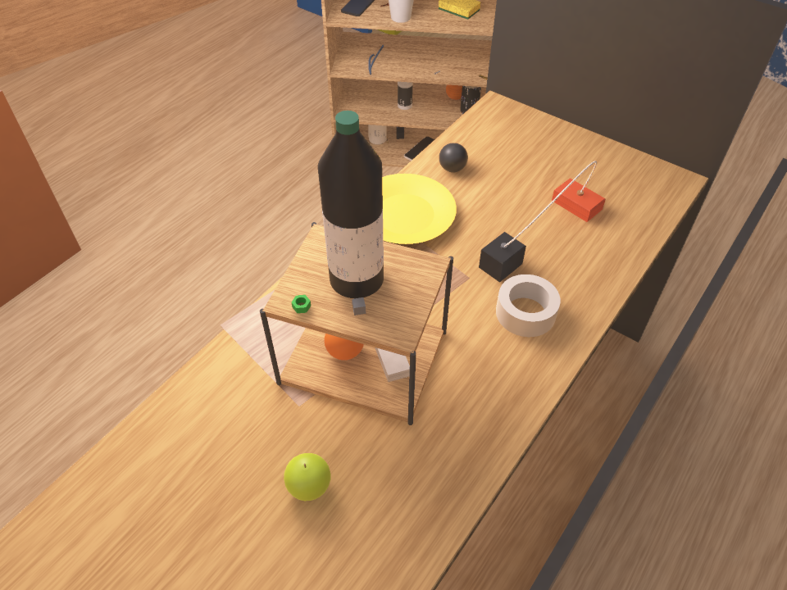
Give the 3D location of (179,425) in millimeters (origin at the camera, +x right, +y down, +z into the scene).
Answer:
(-365, 224, 1191)

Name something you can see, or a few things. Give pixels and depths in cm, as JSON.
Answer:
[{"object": "cube", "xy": [358, 306], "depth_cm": 106.8}, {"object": "plate", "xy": [415, 208], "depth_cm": 153.0}]

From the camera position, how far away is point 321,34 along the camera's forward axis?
3.195 m

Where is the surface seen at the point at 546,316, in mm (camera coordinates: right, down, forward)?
(281, 40, 1282)

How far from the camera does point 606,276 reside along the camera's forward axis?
1.409 metres

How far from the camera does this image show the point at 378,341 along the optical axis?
1048 millimetres

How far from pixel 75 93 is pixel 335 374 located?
2.277m

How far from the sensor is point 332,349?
4.013 ft

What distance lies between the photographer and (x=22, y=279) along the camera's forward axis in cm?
218.2

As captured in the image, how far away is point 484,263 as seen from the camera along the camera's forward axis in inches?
55.02

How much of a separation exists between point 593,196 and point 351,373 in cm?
67.4

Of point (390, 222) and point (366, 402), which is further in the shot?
point (390, 222)

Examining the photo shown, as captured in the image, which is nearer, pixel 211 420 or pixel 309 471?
pixel 309 471

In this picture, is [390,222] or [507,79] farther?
[507,79]

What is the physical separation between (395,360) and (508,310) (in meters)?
0.234

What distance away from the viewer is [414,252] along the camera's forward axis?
116.5 cm

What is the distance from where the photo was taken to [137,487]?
3.672 feet

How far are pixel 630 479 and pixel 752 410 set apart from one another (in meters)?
0.437
